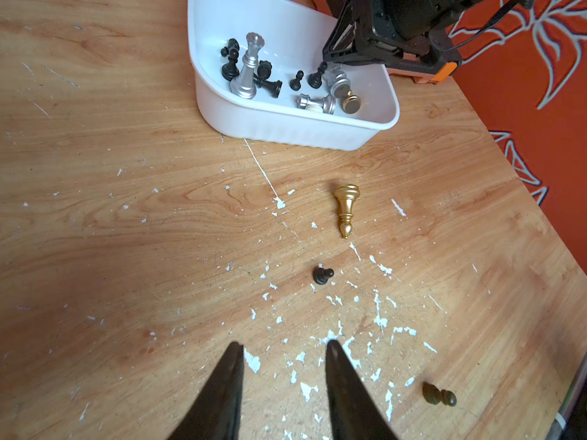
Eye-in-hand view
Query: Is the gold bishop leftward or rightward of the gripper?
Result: Right
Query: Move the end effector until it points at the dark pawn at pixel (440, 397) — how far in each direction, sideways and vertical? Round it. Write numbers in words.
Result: Right: fifteen centimetres / down: seventeen centimetres
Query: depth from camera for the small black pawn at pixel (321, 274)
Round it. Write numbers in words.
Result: Twenty-four centimetres
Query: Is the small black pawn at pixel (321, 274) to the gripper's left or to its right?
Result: Right
